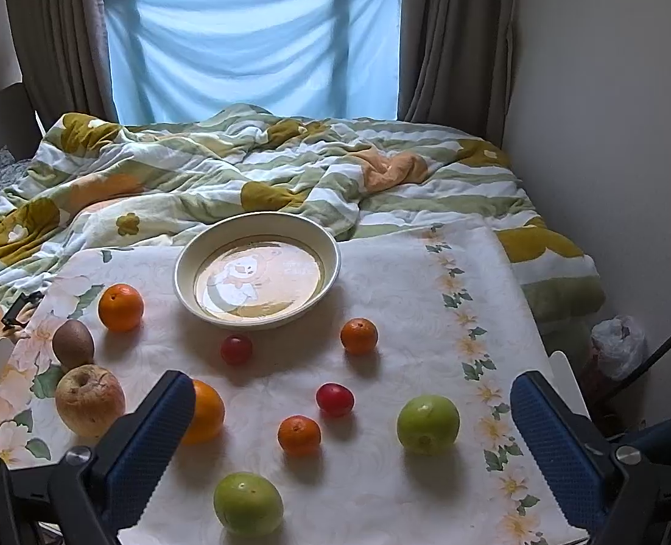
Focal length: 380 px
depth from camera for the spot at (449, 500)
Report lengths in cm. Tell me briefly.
The spot at (449, 500) sits about 25.8 cm away.
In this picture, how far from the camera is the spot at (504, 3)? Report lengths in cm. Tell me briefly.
102.4 cm.
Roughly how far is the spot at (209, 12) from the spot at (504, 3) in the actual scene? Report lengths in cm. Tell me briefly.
Around 118.6 cm, point to point.
